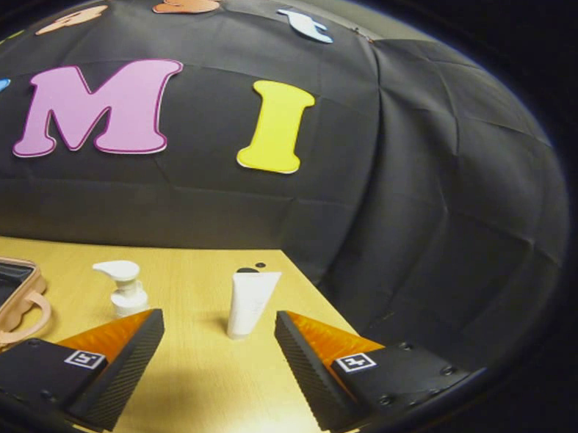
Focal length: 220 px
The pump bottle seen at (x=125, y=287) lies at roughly 18.3 centimetres from the camera.
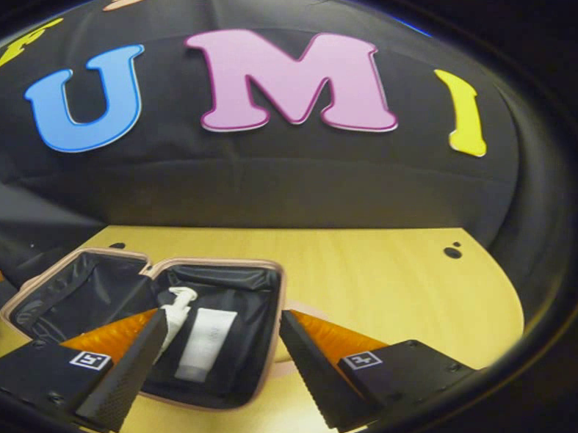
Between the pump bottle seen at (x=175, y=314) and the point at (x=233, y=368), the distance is 12.8 centimetres.
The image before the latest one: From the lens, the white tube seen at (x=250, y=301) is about 27.4 centimetres away.
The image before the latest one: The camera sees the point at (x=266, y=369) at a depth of 24.2 centimetres.
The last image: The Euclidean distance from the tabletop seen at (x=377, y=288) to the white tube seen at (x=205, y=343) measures 33.2 centimetres.
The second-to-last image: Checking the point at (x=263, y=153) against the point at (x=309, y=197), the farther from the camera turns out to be the point at (x=309, y=197).
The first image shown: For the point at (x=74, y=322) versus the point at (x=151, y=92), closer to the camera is the point at (x=74, y=322).
